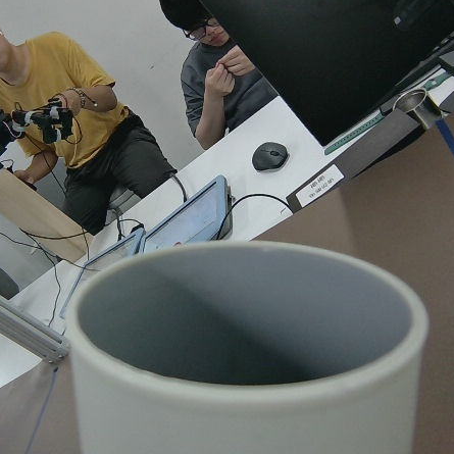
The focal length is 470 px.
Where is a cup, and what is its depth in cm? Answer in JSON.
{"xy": [221, 347], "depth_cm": 14.8}
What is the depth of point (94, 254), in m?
1.553
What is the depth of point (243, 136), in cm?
130.7
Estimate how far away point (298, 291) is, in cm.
13.6
